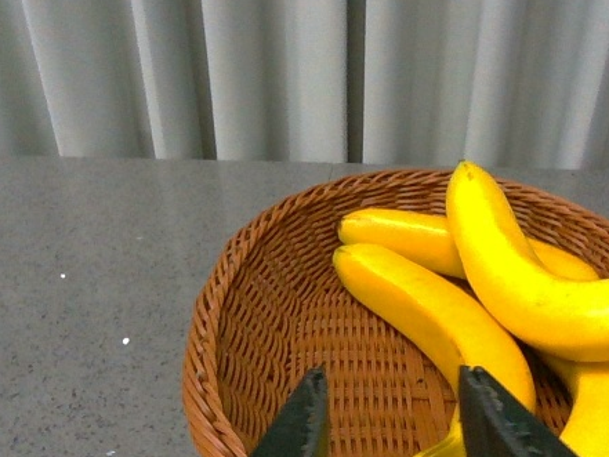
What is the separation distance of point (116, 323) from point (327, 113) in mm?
352

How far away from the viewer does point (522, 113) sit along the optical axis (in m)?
0.619

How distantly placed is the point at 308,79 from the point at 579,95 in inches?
11.56

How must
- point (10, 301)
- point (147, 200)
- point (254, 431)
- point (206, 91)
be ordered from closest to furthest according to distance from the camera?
point (254, 431) → point (10, 301) → point (147, 200) → point (206, 91)

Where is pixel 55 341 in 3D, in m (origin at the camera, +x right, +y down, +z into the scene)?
(-0.159, 0.073, 0.354)

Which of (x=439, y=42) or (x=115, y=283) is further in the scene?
(x=439, y=42)

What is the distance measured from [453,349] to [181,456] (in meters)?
0.148

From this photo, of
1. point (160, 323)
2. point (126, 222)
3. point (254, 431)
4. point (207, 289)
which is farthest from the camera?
point (126, 222)

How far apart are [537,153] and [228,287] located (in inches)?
18.89

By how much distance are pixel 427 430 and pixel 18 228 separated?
0.404 metres

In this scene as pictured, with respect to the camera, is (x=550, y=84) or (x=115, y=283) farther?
(x=550, y=84)

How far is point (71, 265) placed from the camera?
43.9 centimetres

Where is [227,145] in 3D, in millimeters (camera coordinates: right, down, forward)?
(-90, -96, 652)

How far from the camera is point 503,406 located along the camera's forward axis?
0.082 meters

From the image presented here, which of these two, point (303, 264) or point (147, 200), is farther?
point (147, 200)

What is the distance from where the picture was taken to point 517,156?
2.100 ft

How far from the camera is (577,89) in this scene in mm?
584

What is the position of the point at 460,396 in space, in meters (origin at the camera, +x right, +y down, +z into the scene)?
(0.029, 0.031, 0.099)

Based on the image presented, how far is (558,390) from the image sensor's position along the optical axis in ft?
0.954

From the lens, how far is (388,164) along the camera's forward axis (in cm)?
64.3

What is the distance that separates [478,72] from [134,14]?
1.203ft

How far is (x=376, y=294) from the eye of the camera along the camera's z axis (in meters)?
0.337

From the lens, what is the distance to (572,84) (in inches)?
23.16
